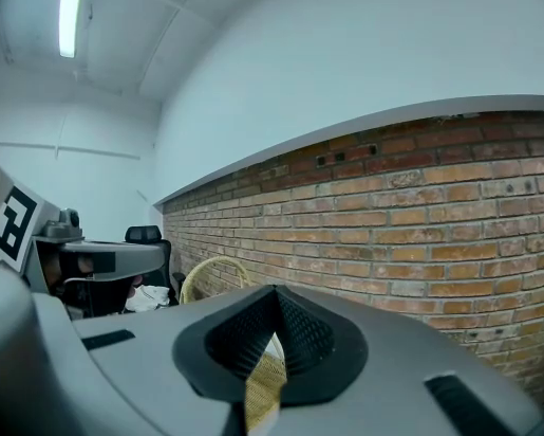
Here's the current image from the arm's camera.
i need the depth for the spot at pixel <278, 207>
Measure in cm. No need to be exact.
The spot at pixel <278, 207> sits about 73 centimetres away.

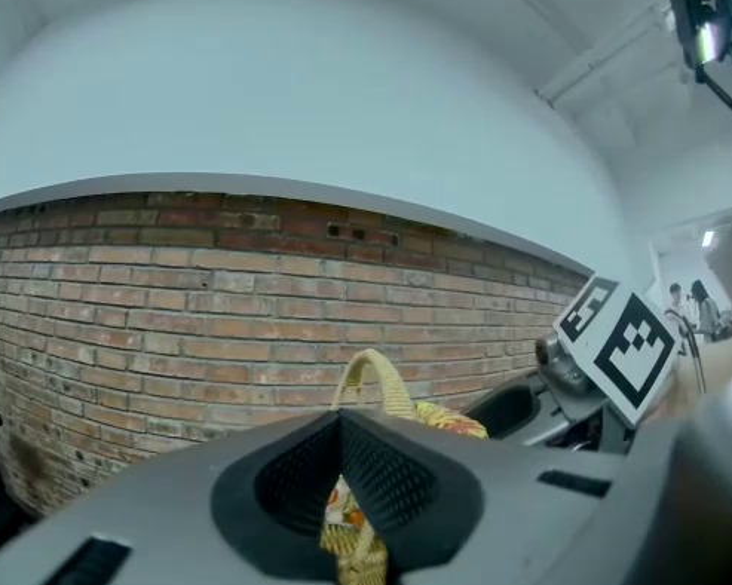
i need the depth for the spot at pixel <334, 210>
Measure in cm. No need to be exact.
The spot at pixel <334, 210> sits about 64 centimetres away.

